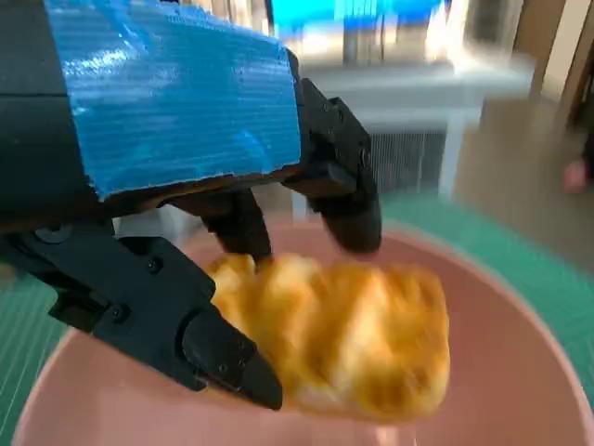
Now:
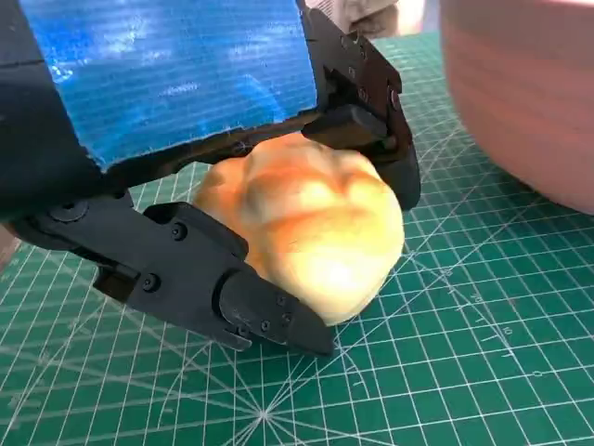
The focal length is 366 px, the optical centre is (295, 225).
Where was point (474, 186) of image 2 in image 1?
out of view
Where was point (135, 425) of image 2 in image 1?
out of view
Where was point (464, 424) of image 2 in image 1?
out of view
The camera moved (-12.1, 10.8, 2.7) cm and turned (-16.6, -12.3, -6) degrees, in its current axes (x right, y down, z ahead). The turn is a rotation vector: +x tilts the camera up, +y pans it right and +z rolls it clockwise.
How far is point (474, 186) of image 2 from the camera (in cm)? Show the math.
Same point in image 1: out of view, so can't triangulate
Estimated depth ≈ 18.0 cm
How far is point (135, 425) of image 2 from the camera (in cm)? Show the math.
Same point in image 1: out of view, so can't triangulate
Estimated depth ≈ 11.3 cm
